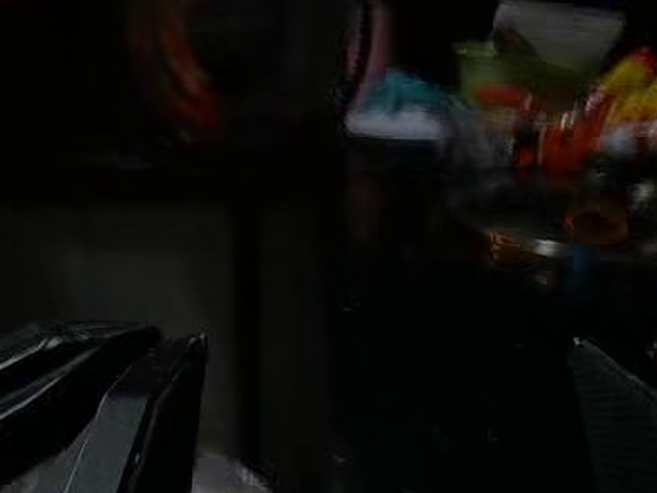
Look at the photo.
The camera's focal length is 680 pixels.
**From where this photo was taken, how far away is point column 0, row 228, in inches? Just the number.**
34.3

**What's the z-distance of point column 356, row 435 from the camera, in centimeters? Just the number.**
30.3

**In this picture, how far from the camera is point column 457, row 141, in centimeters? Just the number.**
70.5

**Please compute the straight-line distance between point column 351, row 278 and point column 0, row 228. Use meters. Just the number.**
0.572

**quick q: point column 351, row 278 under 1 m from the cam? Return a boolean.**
true

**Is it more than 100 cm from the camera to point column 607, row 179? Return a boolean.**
false

